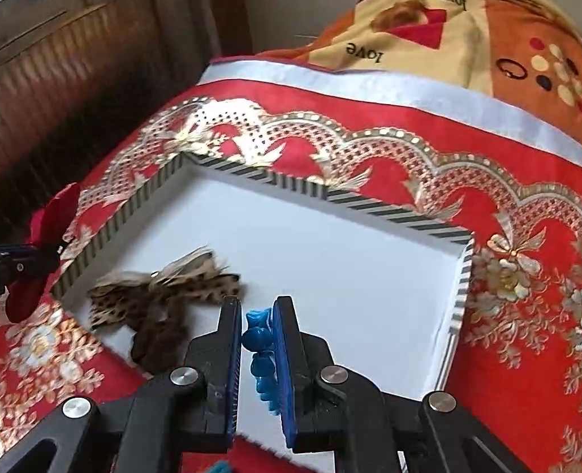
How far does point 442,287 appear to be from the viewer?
0.290m

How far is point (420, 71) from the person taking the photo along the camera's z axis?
39.1 centimetres

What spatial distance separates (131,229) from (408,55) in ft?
1.358

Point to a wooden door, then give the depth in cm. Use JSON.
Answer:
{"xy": [31, 89], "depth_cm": 39.3}

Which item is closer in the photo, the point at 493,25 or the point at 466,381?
the point at 466,381

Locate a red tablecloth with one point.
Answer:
(556, 327)

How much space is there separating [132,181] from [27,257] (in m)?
0.254

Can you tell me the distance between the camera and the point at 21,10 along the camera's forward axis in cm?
31.0

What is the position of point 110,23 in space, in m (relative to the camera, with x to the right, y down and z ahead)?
(-0.310, -0.378, 0.472)

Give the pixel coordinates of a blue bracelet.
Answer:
(259, 347)

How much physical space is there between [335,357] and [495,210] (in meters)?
0.233

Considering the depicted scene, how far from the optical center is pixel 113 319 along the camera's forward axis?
27.6 centimetres

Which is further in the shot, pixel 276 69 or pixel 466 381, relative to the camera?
pixel 276 69

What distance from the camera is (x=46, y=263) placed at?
0.652 ft

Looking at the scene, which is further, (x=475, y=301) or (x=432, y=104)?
(x=432, y=104)

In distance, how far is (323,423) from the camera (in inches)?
2.78

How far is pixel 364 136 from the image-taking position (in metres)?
0.387

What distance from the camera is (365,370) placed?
25.0 centimetres

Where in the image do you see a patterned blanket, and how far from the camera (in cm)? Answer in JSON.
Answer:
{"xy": [472, 33], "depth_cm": 40.7}

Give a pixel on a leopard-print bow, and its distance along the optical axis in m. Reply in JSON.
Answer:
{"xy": [162, 293], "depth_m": 0.280}

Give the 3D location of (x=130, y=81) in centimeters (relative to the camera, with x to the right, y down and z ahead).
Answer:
(-30.4, -29.9, 57.4)

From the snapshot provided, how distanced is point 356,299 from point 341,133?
7.94 inches
